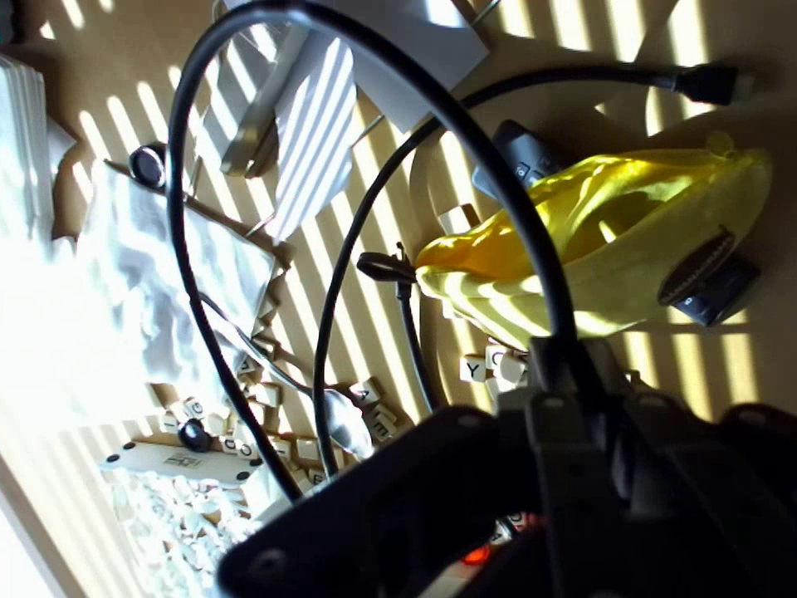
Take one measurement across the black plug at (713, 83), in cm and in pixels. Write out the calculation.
Physical size ≈ 4.2 cm
Opposite edges: (675, 77), (752, 90)
Size in pixels = √((752 − 675)² + (90 − 77)²) = 78 px
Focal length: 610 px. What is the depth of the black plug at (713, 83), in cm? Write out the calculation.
Distance from the camera = focal length × physical size / size in pixels = 610 × 4.2 / 78 = 32.8 cm
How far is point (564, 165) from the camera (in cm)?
36.9
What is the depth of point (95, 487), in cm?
61.3
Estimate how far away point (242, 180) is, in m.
0.448
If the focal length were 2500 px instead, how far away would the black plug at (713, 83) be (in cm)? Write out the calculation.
Distance from the camera = focal length × physical size / size in pixels = 2500 × 4.2 / 78 = 134.6 cm
